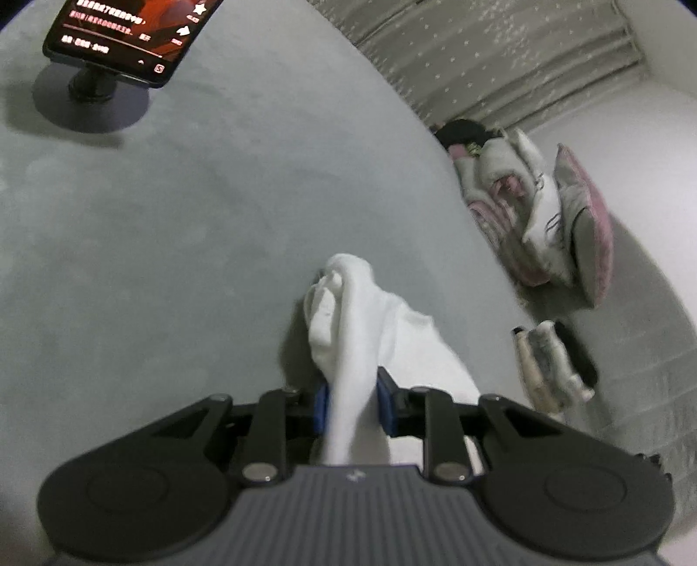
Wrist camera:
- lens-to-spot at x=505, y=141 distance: 128.9 cm
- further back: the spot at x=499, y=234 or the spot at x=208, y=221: the spot at x=499, y=234
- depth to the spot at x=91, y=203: 9.1 cm
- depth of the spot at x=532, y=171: 106.3 cm
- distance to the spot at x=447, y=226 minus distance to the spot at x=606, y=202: -80.2 cm
